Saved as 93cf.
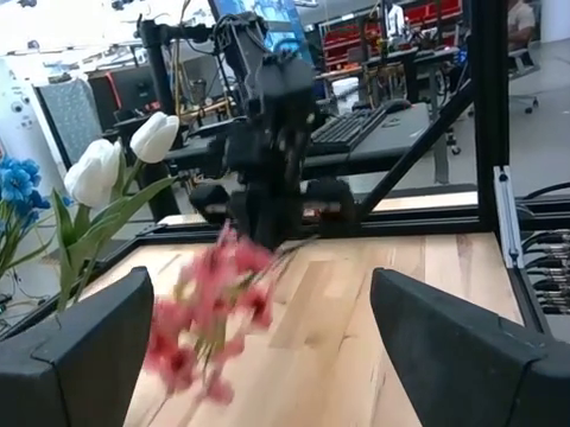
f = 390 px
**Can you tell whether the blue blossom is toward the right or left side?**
left

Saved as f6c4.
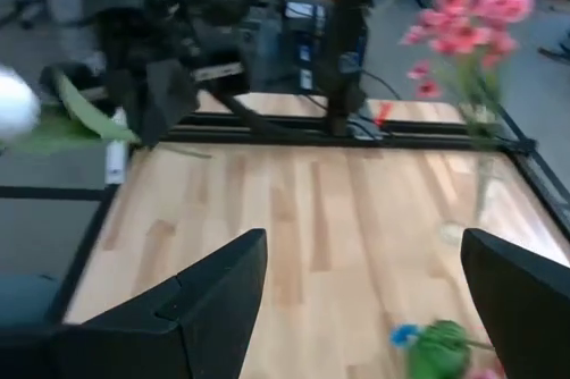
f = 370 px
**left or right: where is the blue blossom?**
right

